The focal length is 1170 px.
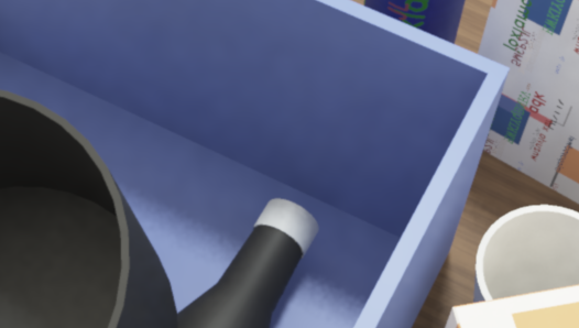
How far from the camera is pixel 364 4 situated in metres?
0.624

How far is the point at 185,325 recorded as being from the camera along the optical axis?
0.550 meters

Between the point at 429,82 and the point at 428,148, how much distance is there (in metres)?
0.050

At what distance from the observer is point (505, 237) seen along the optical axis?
0.572 metres

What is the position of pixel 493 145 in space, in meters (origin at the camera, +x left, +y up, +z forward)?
(-0.117, 0.010, 0.666)

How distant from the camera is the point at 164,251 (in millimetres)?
631

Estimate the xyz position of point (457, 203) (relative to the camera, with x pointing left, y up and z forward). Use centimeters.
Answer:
(-7.9, -1.8, 54.5)

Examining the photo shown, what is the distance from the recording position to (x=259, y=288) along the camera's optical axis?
573mm

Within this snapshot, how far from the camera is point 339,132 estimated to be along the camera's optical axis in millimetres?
587

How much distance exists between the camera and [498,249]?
22.66 inches

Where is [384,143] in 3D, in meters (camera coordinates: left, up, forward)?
(-0.047, 0.010, 0.575)

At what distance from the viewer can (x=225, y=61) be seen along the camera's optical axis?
58.6 cm

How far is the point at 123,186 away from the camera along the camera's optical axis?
0.652 metres
